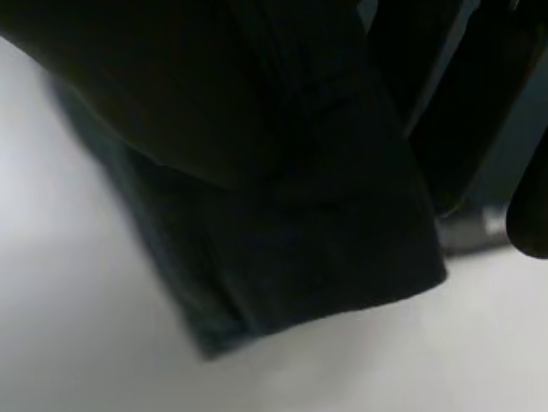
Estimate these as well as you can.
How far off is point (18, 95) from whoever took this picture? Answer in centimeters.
23.4 cm
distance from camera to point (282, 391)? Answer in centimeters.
22.7 cm
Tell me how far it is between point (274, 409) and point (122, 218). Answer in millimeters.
86 mm
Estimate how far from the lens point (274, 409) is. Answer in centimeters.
22.3 cm
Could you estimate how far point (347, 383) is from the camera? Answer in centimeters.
23.8 cm
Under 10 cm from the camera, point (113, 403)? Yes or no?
no
